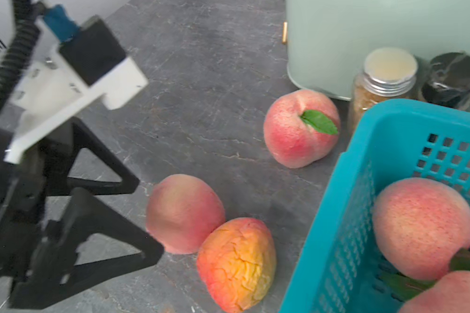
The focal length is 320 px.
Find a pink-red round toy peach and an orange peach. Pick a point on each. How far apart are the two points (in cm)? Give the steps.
Pink-red round toy peach: pixel (424, 222), depth: about 22.8 cm
Orange peach: pixel (236, 257), depth: about 25.2 cm
Offset in the image plane: about 14.0 cm
Depth offset = 25.2 - 22.8 = 2.4 cm
Distance = sqrt(offset in the image plane^2 + depth offset^2) = sqrt(14.0^2 + 2.4^2) = 14.2 cm
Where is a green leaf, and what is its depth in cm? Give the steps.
Location: (318, 121)
Edge pixels: (305, 111), (337, 134)
Span in the image = sqrt((337 - 305)^2 + (134 - 111)^2) = 39 px
True span: about 4.0 cm
Distance from the camera = focal length * true span / span in the image = 320 * 4.0 / 39 = 32.8 cm
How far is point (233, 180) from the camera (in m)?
0.37
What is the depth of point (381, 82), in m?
0.26
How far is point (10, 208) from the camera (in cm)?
16.6
